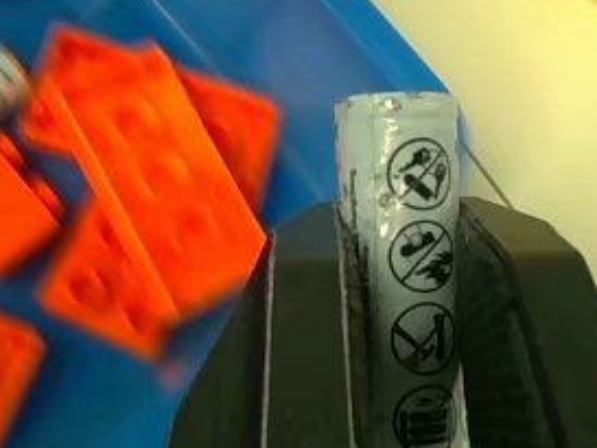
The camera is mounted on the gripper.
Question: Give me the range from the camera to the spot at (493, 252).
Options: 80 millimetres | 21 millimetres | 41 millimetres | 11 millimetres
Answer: 80 millimetres

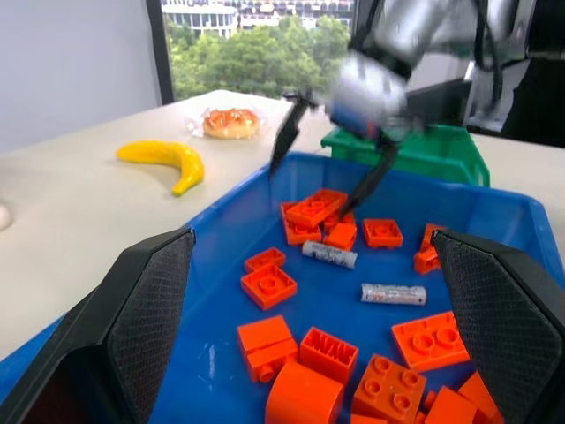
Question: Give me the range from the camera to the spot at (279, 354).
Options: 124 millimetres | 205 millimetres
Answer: 205 millimetres

